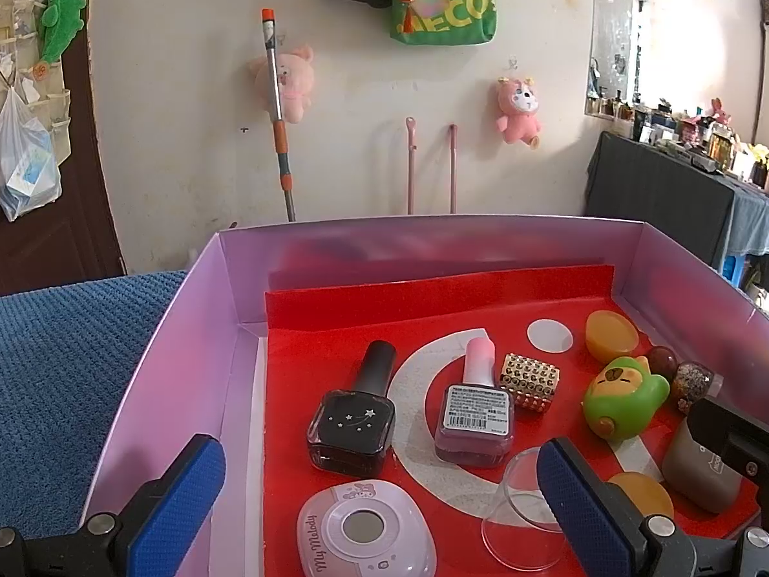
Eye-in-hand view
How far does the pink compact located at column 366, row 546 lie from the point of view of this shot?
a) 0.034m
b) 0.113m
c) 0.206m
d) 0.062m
b) 0.113m
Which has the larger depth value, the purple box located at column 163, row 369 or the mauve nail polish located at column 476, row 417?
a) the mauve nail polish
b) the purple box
a) the mauve nail polish
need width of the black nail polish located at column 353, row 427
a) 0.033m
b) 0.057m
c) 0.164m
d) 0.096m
a) 0.033m
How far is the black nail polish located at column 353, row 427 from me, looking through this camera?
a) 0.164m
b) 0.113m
a) 0.164m
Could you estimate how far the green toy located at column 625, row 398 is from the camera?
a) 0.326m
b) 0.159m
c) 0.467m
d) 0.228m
b) 0.159m
